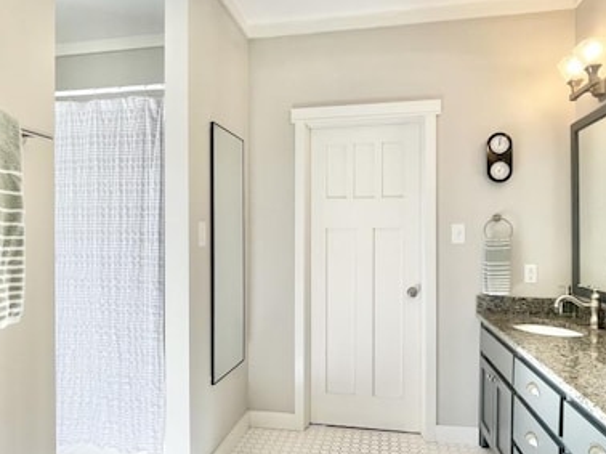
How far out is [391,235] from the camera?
2.80 metres

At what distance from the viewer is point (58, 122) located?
7.29 feet

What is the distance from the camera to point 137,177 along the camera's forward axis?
7.14ft

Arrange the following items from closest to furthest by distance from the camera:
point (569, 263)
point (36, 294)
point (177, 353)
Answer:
1. point (36, 294)
2. point (177, 353)
3. point (569, 263)

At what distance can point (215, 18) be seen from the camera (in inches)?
94.6

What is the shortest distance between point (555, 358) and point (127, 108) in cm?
214

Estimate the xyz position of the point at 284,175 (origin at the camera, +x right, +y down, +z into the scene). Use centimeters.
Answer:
(-12, -32, 283)

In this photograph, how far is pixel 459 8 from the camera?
2606 millimetres

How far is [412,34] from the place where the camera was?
8.85 ft

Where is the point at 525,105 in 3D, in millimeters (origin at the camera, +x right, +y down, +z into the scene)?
(1271, -693, 2560)

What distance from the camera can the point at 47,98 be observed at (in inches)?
48.3

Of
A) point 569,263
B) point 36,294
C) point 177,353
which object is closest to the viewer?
point 36,294

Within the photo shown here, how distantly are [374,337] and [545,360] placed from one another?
51.4 inches

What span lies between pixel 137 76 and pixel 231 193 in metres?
1.13

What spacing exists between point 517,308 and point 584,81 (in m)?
1.25

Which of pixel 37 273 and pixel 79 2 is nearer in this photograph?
pixel 37 273

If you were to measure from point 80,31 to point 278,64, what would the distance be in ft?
4.20

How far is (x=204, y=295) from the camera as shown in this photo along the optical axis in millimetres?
2203

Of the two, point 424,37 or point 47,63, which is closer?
point 47,63

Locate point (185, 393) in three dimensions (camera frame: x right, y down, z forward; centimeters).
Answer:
(-54, 76, 202)

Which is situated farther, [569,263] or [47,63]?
[569,263]

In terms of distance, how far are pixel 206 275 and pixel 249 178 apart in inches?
33.5

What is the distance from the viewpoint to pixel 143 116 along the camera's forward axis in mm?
2177
